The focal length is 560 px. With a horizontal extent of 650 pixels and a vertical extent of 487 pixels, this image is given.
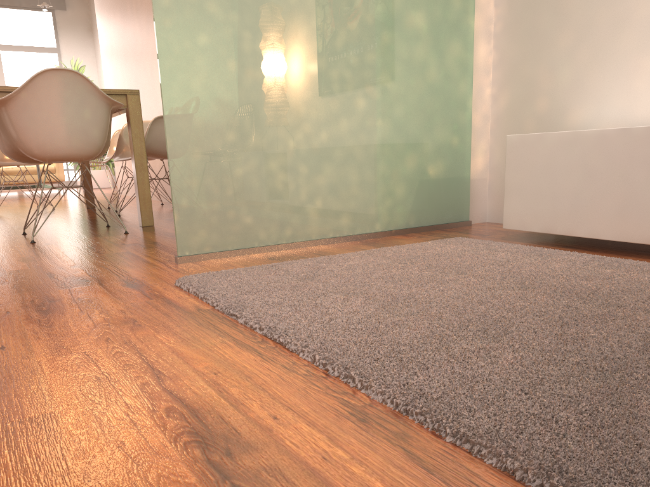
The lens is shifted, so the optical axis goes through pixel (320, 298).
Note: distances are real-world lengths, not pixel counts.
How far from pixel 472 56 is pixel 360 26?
2.21 ft

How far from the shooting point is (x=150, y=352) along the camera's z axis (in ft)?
3.84

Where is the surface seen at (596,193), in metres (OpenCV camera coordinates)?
(1.00, -0.38, 2.04)

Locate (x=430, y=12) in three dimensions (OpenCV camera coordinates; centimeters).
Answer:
(50, -131, 258)

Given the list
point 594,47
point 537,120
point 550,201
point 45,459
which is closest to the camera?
point 45,459

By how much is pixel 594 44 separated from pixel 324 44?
3.84ft

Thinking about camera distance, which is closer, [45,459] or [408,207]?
[45,459]

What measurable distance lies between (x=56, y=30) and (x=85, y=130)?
29.2ft

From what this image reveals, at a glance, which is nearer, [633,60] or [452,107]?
[633,60]

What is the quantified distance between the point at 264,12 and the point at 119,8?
473 cm

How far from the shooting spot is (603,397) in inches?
33.0

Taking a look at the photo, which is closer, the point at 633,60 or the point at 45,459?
the point at 45,459

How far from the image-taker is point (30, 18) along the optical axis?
32.5 feet

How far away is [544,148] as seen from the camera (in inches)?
86.4

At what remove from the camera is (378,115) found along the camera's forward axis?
254cm

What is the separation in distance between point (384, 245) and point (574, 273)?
93 cm

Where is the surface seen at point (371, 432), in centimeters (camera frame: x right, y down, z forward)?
(7, 19, 80)

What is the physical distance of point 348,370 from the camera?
3.22ft

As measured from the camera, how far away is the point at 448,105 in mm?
2736

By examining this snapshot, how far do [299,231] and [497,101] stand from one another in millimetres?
1326

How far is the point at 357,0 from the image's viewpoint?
2.37 meters

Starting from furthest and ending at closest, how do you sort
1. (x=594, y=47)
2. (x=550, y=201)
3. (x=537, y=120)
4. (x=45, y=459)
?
(x=537, y=120) > (x=594, y=47) > (x=550, y=201) > (x=45, y=459)

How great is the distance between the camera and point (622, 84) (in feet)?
7.69
